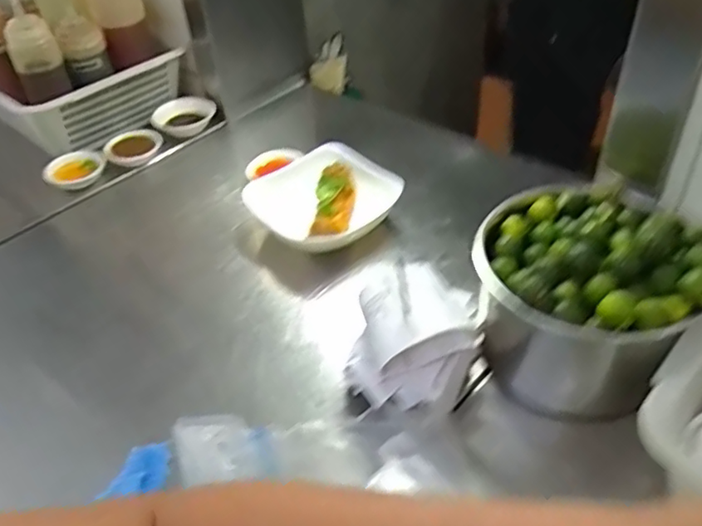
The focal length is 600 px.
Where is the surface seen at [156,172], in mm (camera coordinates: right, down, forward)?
(-280, -131, 865)

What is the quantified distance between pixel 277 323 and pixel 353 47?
0.90 metres

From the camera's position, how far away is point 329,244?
25.25 inches

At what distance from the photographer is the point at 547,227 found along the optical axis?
1.712 feet

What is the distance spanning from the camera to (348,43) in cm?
129.8

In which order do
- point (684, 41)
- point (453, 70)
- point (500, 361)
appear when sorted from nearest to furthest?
point (684, 41) → point (500, 361) → point (453, 70)

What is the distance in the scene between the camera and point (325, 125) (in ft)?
3.39

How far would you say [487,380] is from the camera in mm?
541

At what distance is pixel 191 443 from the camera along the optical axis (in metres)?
0.41

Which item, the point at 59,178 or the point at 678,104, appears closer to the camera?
the point at 678,104

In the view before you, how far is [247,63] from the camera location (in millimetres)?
954

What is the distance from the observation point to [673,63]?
17.97 inches

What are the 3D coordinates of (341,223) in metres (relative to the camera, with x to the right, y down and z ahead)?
(-0.010, -0.044, 0.664)

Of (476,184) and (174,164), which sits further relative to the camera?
(174,164)

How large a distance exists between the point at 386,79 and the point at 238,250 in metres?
0.94

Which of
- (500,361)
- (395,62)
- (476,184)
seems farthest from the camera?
(395,62)

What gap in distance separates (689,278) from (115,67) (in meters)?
0.76

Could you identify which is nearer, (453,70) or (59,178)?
(59,178)

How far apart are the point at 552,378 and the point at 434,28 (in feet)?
4.02

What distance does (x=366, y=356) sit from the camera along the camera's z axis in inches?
19.49

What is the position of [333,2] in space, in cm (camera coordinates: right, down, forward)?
(-3.5, -51.4, 118.9)

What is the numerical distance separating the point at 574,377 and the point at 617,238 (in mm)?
118

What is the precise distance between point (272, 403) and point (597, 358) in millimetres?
276
